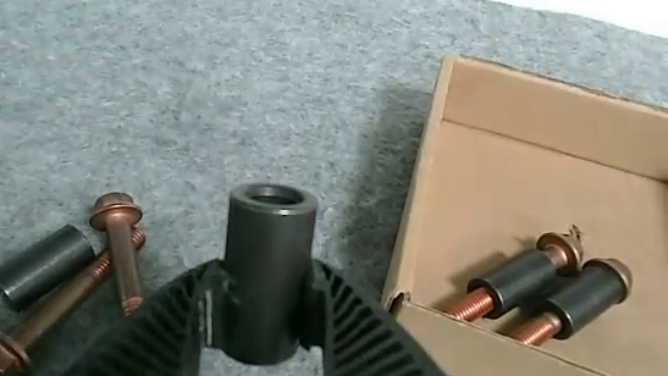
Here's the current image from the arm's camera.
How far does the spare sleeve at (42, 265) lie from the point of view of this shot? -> 20.3 cm
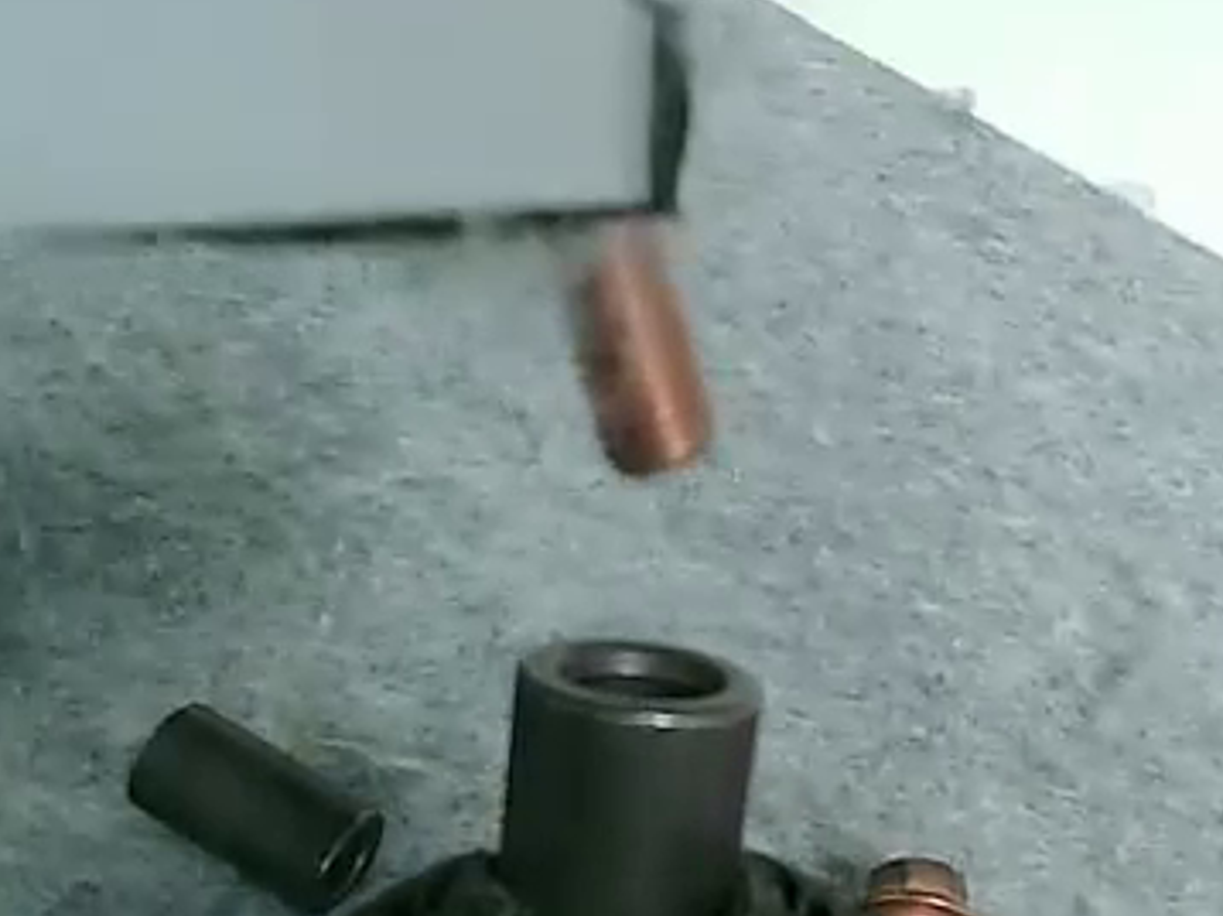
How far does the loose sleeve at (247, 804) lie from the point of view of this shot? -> 22.0 cm
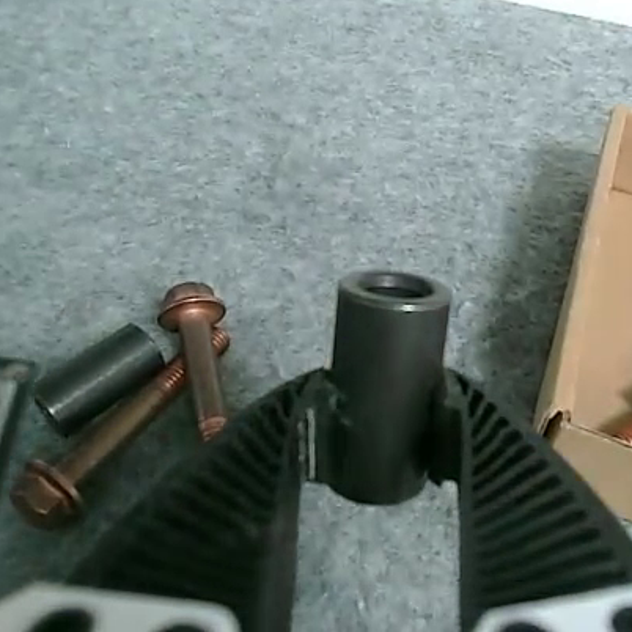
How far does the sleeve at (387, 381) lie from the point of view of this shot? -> 12.2 cm
